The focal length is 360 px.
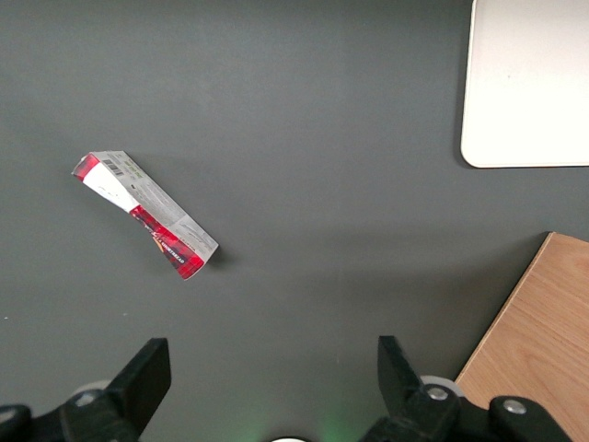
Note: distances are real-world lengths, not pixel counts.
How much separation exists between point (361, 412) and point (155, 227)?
516mm

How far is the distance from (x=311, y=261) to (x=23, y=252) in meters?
0.493

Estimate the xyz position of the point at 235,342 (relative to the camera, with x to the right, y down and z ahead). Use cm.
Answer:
(-11.3, 21.1, 64.8)

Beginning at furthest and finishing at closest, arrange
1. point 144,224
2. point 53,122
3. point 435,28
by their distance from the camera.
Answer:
point 53,122, point 435,28, point 144,224

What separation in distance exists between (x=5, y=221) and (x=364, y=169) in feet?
1.977

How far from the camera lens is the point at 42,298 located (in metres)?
0.628

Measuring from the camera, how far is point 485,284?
618mm

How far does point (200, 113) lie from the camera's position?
550mm

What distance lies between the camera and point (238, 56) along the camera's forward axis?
530mm

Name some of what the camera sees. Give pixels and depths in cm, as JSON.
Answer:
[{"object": "tray", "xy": [529, 83], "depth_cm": 53.5}]

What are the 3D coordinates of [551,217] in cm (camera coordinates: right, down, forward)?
(42.3, -1.3, 58.9)

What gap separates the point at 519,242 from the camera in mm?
599

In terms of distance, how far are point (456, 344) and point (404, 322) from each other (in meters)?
0.107

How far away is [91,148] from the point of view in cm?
56.5

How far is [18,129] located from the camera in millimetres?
557

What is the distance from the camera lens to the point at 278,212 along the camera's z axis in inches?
23.16

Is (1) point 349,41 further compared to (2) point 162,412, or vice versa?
(2) point 162,412

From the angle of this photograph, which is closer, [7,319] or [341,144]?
[341,144]
